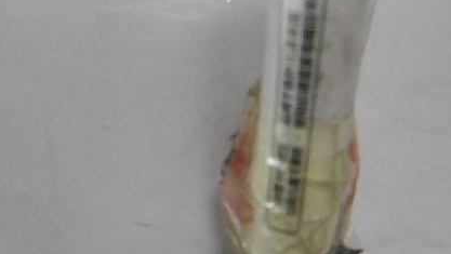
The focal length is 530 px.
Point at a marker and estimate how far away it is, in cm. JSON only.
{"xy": [291, 168], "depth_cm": 8.6}
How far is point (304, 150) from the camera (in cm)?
8.4
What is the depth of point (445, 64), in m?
0.117
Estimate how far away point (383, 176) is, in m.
0.121
